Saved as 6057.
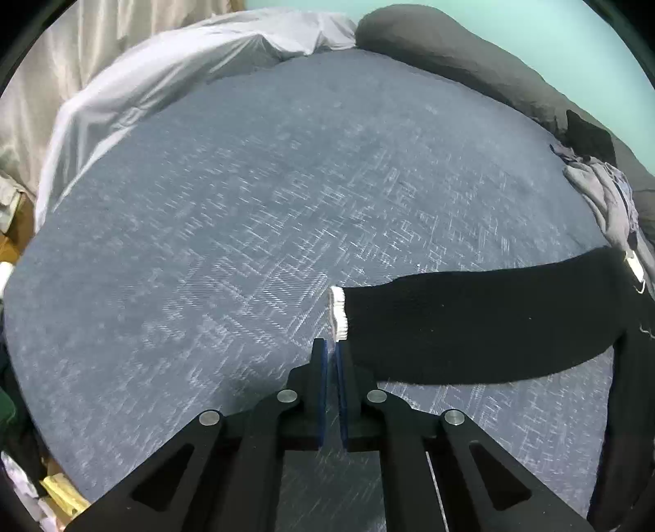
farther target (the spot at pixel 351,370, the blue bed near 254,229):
blue bed near 254,229
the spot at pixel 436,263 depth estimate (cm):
19
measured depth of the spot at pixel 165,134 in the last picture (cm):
25
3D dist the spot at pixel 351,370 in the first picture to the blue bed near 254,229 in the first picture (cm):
14
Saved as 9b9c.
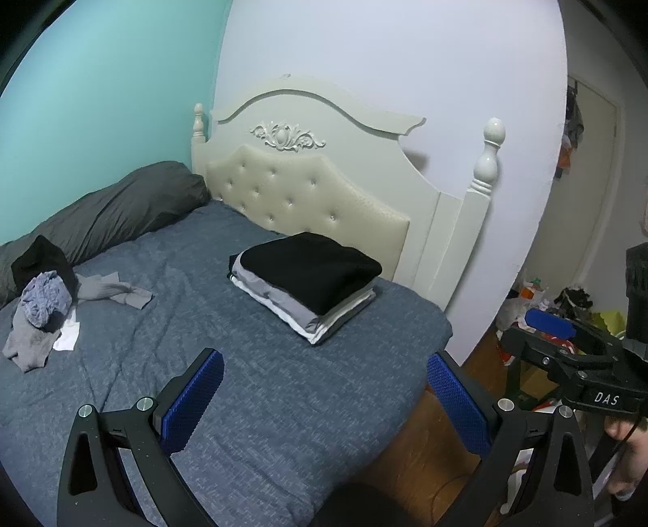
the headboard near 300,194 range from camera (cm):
87
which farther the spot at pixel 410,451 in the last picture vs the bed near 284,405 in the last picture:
spot at pixel 410,451 in the last picture
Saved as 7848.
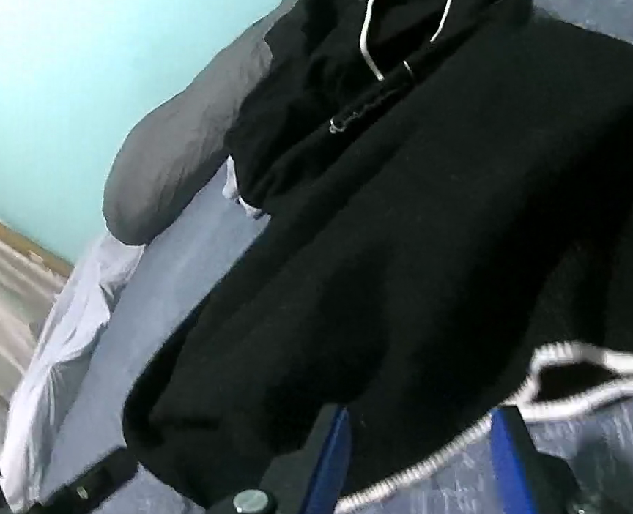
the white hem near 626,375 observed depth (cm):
12
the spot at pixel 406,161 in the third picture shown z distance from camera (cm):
22
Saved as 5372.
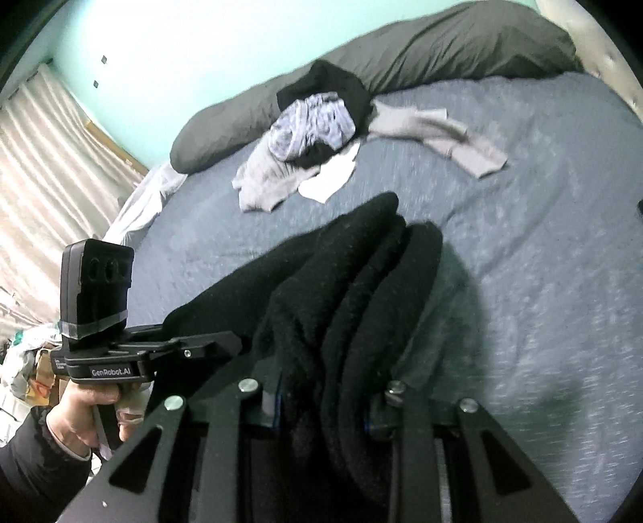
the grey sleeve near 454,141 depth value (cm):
33
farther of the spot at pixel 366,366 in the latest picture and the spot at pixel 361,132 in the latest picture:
spot at pixel 361,132 in the latest picture
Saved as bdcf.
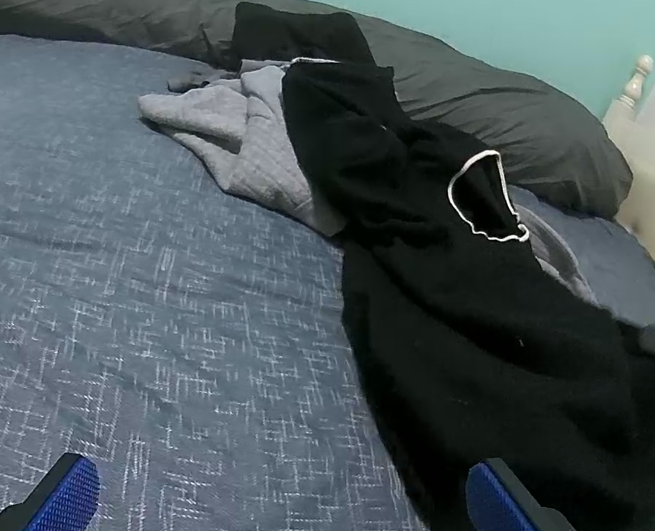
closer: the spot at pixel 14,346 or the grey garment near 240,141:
spot at pixel 14,346
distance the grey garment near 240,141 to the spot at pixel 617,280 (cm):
82
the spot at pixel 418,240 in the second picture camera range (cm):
70
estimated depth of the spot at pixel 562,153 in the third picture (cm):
14
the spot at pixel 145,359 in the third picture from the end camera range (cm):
62
